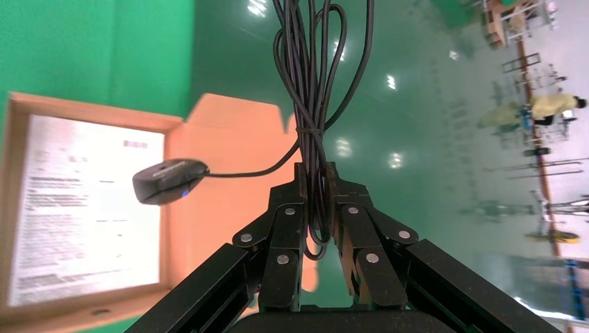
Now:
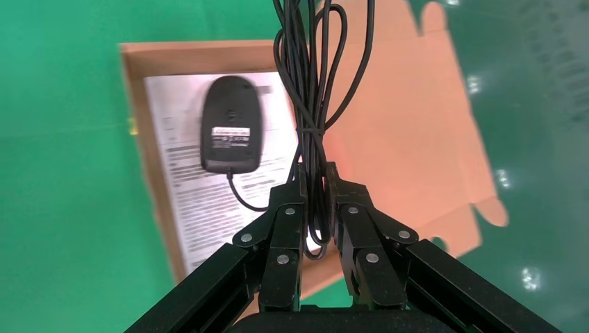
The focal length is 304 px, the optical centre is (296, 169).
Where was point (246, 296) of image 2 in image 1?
on the gripper
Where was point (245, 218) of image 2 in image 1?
[88, 248]
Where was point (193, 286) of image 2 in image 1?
on the gripper
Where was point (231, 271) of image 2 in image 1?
on the gripper
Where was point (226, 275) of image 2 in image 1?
on the gripper
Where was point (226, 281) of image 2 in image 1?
on the gripper
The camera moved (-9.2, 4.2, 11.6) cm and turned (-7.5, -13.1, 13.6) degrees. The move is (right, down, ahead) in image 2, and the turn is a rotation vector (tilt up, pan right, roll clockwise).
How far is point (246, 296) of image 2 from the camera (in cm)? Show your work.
Match in image 1: it moves with the camera, so can't triangulate
Estimated depth ≈ 9.6 cm
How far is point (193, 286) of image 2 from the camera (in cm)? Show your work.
Match in image 1: it moves with the camera, so can't triangulate
Estimated depth ≈ 8.0 cm
